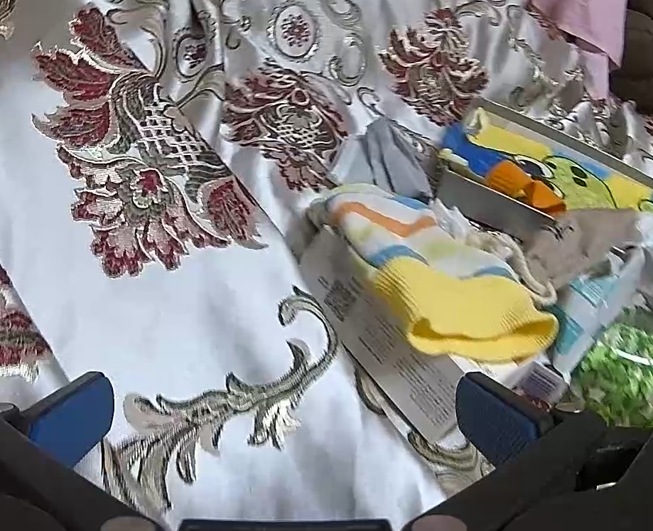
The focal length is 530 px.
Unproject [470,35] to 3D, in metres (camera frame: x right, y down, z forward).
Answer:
(0.197, -0.305, 0.650)

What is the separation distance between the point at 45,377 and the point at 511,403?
0.444ft

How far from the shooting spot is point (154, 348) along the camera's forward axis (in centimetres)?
20.3

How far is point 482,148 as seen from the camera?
58.9 centimetres

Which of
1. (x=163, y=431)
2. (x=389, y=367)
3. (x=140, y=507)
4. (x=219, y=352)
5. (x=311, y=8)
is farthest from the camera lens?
(x=311, y=8)

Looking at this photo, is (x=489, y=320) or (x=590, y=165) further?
(x=590, y=165)

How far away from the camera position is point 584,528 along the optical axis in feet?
0.189

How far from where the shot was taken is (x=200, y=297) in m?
0.224

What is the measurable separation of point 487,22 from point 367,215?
20.63 inches

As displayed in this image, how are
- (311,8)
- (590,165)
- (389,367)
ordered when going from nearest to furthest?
(389,367), (311,8), (590,165)

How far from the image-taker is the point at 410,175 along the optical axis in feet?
1.333

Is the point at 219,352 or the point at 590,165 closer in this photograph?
the point at 219,352

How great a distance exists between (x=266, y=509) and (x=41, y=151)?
175mm

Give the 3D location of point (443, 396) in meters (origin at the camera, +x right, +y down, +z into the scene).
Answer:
(0.057, 0.063, 0.250)

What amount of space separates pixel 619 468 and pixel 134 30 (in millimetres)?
347

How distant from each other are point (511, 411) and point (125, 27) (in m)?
0.326

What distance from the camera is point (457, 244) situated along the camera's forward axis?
11.29 inches

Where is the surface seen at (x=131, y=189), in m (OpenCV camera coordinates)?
(-0.088, -0.034, 0.226)

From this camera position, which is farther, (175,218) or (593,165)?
(593,165)

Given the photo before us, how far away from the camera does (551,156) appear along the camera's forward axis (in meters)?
0.617

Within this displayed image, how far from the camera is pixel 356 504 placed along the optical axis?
190 millimetres

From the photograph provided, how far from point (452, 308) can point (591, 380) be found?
0.140 m

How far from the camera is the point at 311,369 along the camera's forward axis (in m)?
0.219
